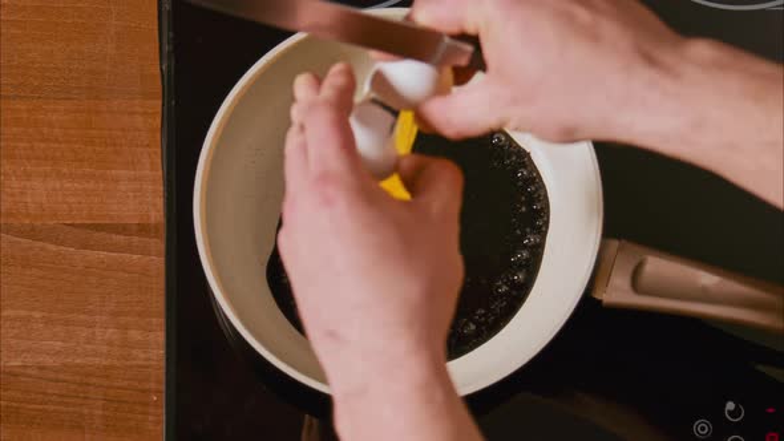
Input: what's the gap in depth from the spot at column 368, row 117 to the white pan interior at pixel column 258, row 209
Report lengths in cm.
Output: 11.2 centimeters
Input: In this picture, how far from the camera is the egg at pixel column 407, row 83 in cm?
Output: 66.8 centimeters
Input: What is the depth value of the spot at column 635, row 105 in cm?
Output: 65.8 centimeters
Input: The spot at column 330, row 176 — depth in cm?
Output: 61.3 centimeters
Input: Tell me the distance from the camera to the spot at column 432, row 179. Report lengths in cm.
Output: 65.6 centimeters
Input: How far apart, point to point, are the egg at pixel column 407, row 83 and the white pan interior at pixel column 258, row 209 in cm?
Output: 16.4 centimeters
Input: If I drew a straight line from the spot at column 330, row 176 to the spot at column 432, row 179, how long would it be in cm?
Output: 6.9 centimeters
